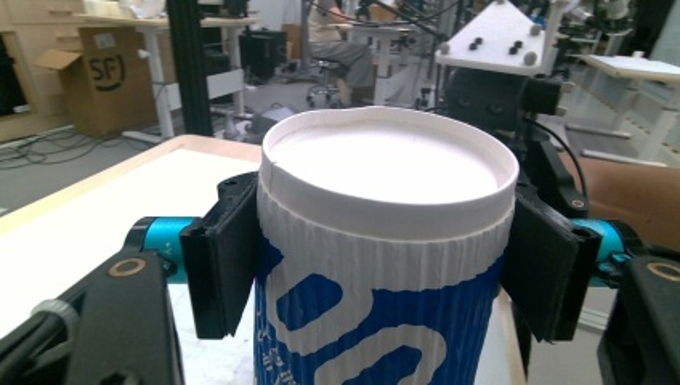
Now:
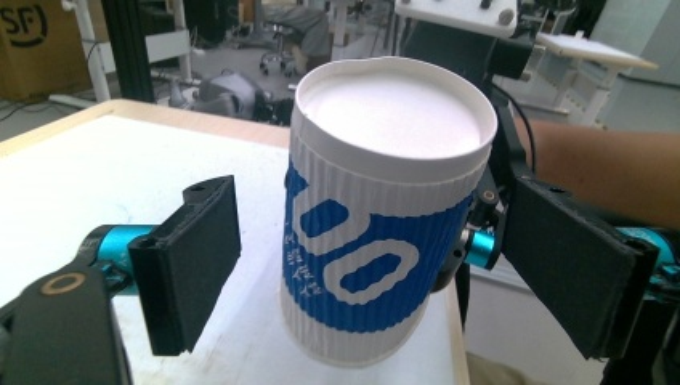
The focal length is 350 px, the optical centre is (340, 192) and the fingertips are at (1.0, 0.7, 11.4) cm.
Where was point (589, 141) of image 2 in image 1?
[652, 182]
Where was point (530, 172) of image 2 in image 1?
[581, 197]
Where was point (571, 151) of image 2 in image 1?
[634, 191]
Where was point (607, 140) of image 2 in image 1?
[672, 180]
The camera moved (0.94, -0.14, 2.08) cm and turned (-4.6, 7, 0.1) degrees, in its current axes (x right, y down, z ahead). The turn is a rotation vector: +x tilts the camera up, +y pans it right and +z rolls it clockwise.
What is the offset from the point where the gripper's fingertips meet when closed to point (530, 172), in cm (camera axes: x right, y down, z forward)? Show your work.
In image 1: (581, 197)
Lens distortion: small
Without the rotation = (581, 197) rotated by (4.6, -7, -0.1) degrees = (523, 169)
Disparity in x = 523 − 530 = -7 px, too small to triangulate
Depth by eye ≈ 16.9 cm
Right of the camera = (x − centre x) × depth ÷ focal length = (530 − 340) × 16.9 ÷ 350 = 9.2 cm
Down from the camera = (y − centre y) × depth ÷ focal length = (172 − 192) × 16.9 ÷ 350 = -1.0 cm
From the fingertips = (right, down, depth) − fingertips = (9.2, -1.0, 16.9) − (1.0, 0.7, 11.4) = (8.2, -1.7, 5.5) cm
Between the fingers? no
